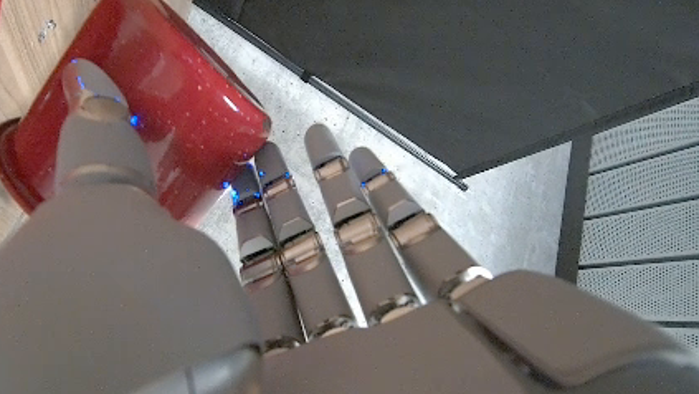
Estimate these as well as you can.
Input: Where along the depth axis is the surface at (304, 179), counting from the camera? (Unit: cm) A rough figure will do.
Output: 103 centimeters from the camera.
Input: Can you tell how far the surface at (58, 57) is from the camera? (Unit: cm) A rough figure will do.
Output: Close to 37 centimeters.
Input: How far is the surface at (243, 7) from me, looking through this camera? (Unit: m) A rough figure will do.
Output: It's roughly 0.90 meters from the lens.
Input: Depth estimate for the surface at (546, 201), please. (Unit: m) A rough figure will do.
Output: 1.62 meters or so.
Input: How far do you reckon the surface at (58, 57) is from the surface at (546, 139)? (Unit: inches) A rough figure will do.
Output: 39 inches or so.
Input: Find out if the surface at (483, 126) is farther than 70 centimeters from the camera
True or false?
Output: True.
